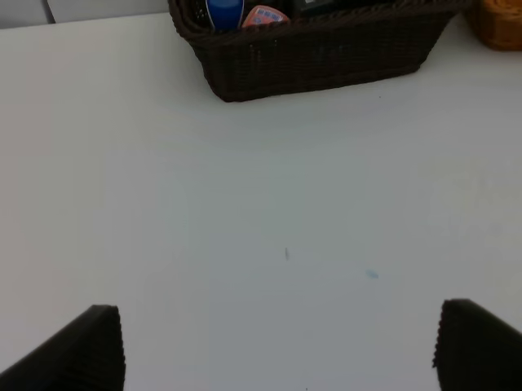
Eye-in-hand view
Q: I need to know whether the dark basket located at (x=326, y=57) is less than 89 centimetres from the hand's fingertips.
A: Yes.
